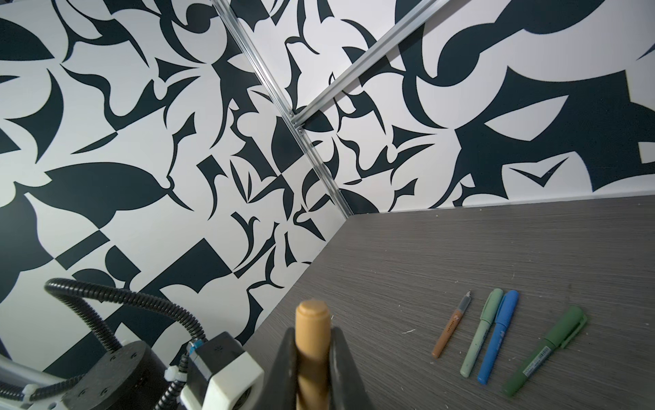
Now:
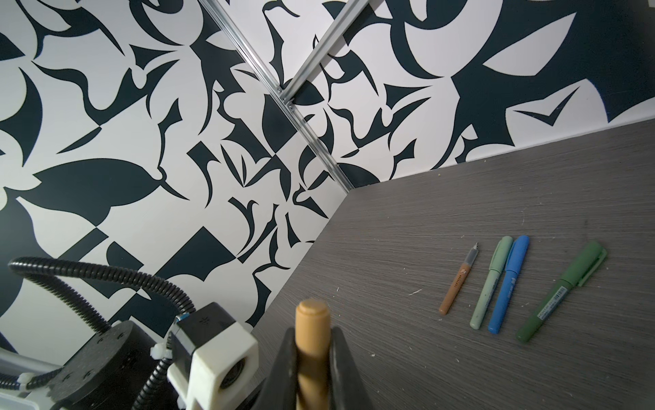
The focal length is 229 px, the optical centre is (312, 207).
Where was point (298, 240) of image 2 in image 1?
[294, 260]
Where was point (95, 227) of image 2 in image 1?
[98, 229]
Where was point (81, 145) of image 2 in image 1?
[95, 148]
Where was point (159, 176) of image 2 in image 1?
[167, 185]
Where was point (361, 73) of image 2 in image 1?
[372, 112]
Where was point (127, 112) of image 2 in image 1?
[144, 121]
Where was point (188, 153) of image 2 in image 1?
[198, 165]
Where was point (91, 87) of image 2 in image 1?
[113, 94]
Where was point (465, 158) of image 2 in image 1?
[462, 203]
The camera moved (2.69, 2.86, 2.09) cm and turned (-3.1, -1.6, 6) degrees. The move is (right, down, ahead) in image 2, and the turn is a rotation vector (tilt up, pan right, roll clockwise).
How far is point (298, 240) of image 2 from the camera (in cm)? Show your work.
Same point in image 1: (294, 260)
Lens distortion: small
With the camera's turn undone = (294, 260) rotated by (3.1, 1.6, -6) degrees = (305, 248)
Parallax in y = 248 - 240 = 8 px, too small to triangulate
Depth: about 83.4 cm
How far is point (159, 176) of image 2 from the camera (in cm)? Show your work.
Same point in image 1: (167, 185)
Lens distortion: small
With the camera's turn undone = (167, 185) rotated by (3.1, 1.6, -6) degrees = (173, 188)
Parallax in x = 173 - 159 = 14 px
Pixels from centre = 173 - 312 = -139 px
Depth = (focal length * move right - pixels from centre * move ahead) / parallax = (229 * 2.69 - (-139) * 2.09) / 14 = (616.01 - (-290.51)) / 14 = 906.52 / 14 = 64.8 cm
